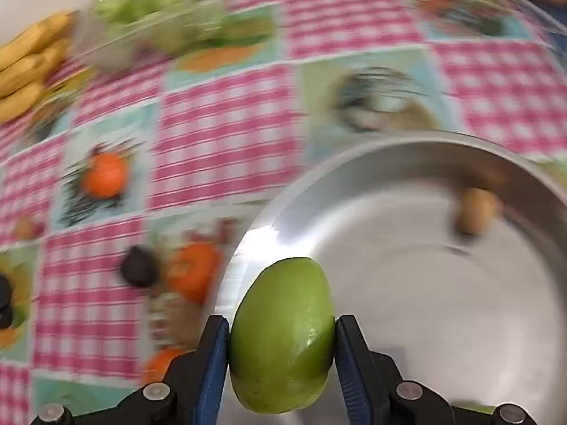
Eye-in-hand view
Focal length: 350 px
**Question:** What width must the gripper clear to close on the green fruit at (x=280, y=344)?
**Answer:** approx. 0.033 m

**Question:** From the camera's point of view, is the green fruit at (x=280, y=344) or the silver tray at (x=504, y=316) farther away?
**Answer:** the silver tray

